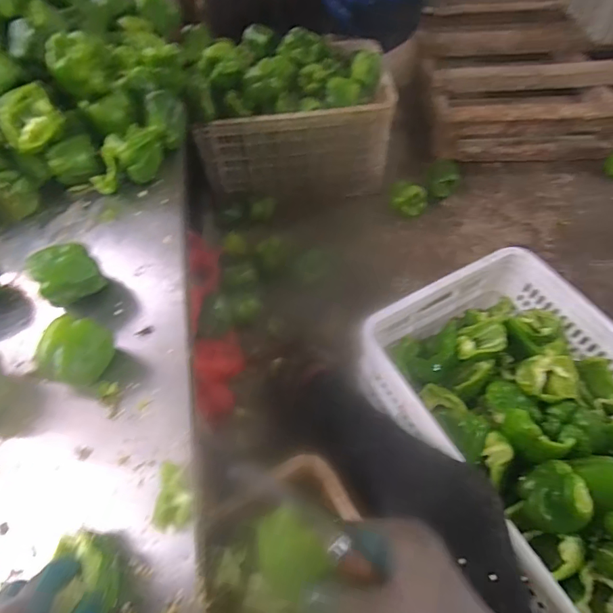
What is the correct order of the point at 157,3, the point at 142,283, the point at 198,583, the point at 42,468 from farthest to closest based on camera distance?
the point at 157,3 → the point at 142,283 → the point at 42,468 → the point at 198,583

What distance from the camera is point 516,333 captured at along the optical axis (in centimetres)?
75.5

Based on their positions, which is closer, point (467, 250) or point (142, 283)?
point (142, 283)

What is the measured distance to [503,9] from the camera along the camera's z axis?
1.582 m

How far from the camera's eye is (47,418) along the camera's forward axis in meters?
0.530

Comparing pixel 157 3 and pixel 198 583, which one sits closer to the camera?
pixel 198 583

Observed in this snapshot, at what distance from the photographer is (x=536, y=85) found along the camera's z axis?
1.350 m

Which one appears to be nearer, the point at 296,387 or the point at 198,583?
the point at 198,583

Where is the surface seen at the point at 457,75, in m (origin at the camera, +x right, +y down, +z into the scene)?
(0.459, -0.705, 1.295)

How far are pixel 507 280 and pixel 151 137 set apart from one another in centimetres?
70.8

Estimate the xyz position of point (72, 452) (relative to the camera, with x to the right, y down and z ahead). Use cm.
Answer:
(-27.7, 17.3, 50.2)

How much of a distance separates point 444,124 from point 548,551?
1122 mm

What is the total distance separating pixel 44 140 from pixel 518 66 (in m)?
1.455

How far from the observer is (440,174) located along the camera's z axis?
123.4 centimetres

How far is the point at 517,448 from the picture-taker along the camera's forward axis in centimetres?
66.5

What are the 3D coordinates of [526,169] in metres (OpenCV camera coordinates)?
(0.674, -0.420, 1.302)

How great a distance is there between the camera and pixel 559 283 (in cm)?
74.6

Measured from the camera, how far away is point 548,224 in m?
1.230

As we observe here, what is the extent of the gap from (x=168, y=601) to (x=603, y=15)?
77.96 inches

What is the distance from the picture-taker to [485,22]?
1535 millimetres

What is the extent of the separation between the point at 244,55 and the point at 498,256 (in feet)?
2.866

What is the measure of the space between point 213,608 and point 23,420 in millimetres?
338

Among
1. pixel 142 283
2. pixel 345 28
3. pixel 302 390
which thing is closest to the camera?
pixel 142 283
